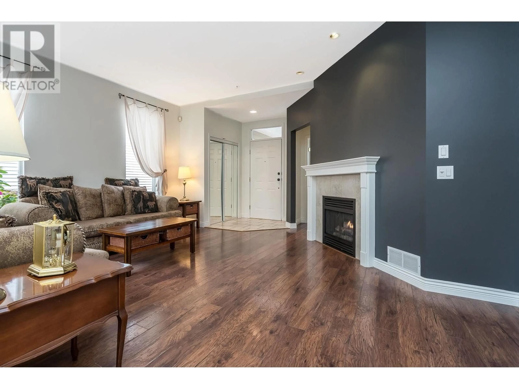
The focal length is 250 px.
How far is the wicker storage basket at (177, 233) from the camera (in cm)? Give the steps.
Endpoints: (161, 236), (190, 230)
Real size ≈ 38.0 cm
Size in pixels = √((190 - 161)² + (236 - 230)²) = 30 px
Distance = focal length × real size / size in pixels = 250 × 38.0 / 30 = 316.7 cm
